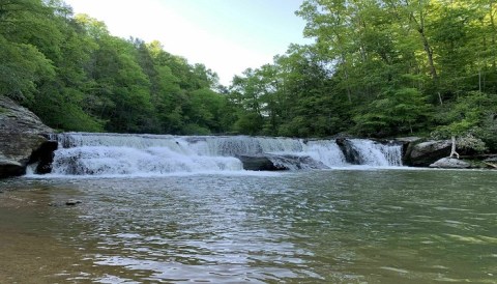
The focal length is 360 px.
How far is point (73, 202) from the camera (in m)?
6.719
